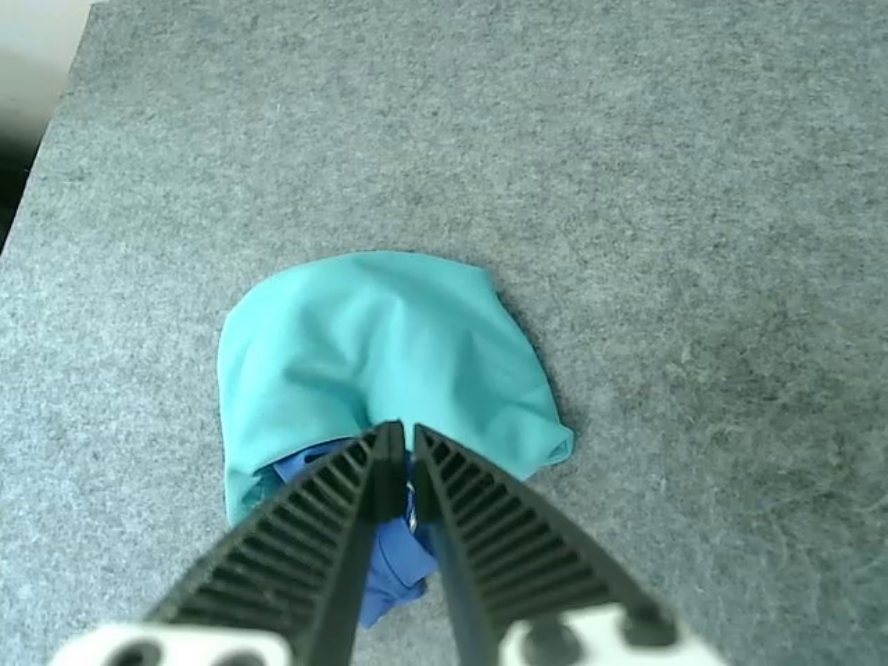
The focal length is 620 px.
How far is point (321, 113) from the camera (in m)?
0.434
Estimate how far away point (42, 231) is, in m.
0.457
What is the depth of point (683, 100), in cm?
37.4
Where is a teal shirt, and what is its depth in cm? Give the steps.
Position in the image: (350, 343)
Opposite edges: (220, 399), (532, 352)
Apparent size = sqrt((532 - 220)^2 + (399 - 352)^2) = 316 px
True size: about 15.9 cm
Depth = focal length * true size / apparent size = 620 * 15.9 / 316 = 31.2 cm
